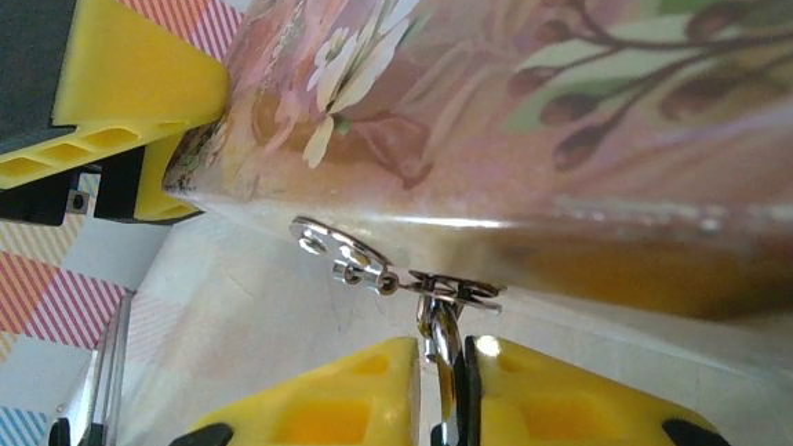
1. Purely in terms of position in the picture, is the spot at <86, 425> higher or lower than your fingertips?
Lower
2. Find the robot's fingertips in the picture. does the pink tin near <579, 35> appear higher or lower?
Higher
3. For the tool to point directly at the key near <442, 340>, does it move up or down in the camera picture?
Up
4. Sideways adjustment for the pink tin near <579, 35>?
10 mm to the right
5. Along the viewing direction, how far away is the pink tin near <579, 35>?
41 mm
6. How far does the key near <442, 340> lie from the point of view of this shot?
82 mm
